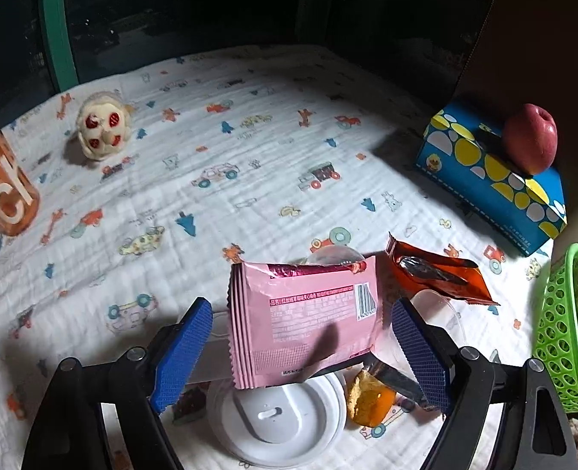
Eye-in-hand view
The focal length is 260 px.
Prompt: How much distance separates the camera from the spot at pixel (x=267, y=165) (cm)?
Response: 29.8 centimeters

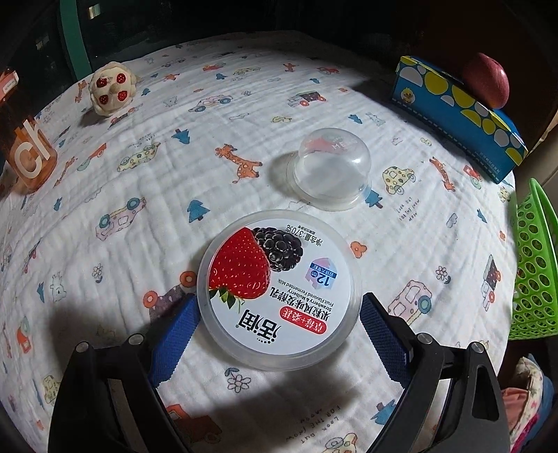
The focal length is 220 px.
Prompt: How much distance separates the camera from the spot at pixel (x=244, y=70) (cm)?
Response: 26.6 centimeters

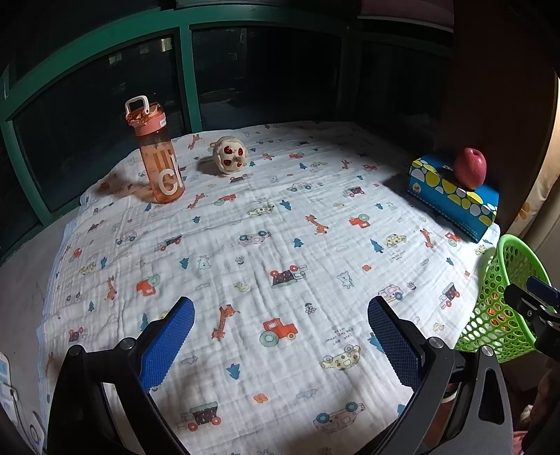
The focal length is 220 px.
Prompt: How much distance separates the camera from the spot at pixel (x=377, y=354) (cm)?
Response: 20.8 centimeters

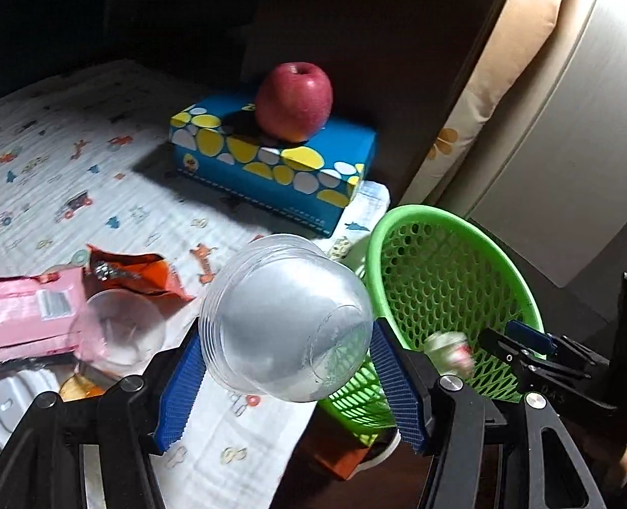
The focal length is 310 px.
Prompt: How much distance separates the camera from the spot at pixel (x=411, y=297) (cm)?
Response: 48.1 centimeters

